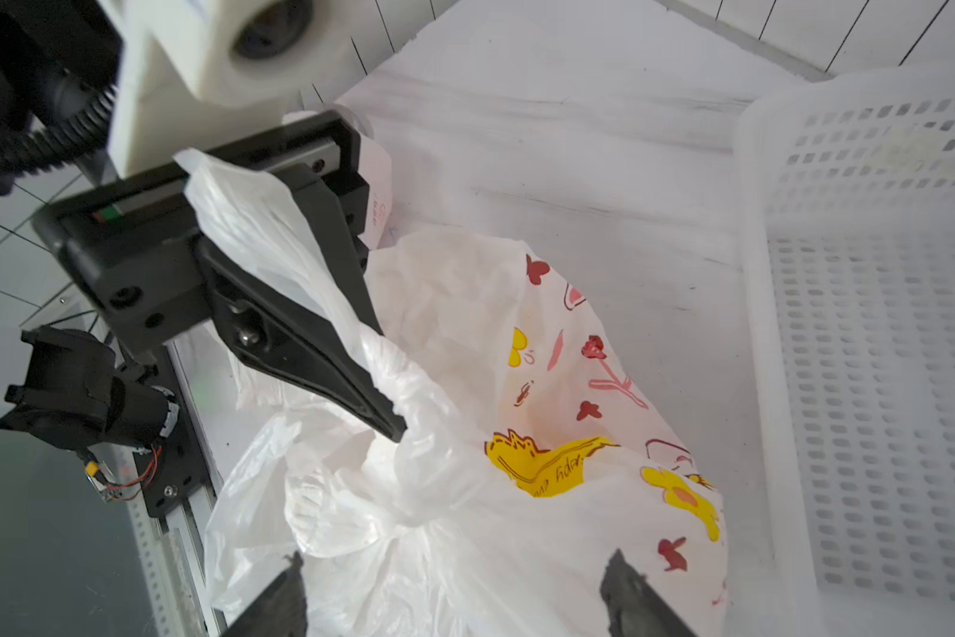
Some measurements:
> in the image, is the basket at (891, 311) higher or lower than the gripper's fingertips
higher
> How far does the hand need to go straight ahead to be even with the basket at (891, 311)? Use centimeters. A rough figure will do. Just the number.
25
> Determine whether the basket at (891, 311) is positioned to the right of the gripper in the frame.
yep
